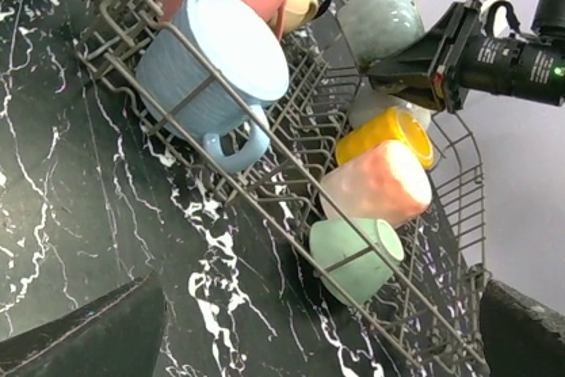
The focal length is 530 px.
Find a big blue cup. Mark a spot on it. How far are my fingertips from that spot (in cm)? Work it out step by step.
Where the fingertips would meet: pixel (319, 289), depth ≈ 14.9 cm
Big blue cup: pixel (237, 42), depth ≈ 40.4 cm
Forward = object depth − fingertip depth = 40.4 − 14.9 = 25.5 cm
Right of the fingertips ≈ -6.6 cm
Down from the fingertips ≈ -15.5 cm
Distance = √(forward² + right² + down²) = √(25.5² + (-6.6)² + (-15.5)²) = 30.6 cm
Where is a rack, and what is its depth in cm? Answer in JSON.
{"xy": [304, 120], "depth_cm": 63.0}
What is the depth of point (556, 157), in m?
0.790
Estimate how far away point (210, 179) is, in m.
0.462
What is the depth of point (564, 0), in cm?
50.3
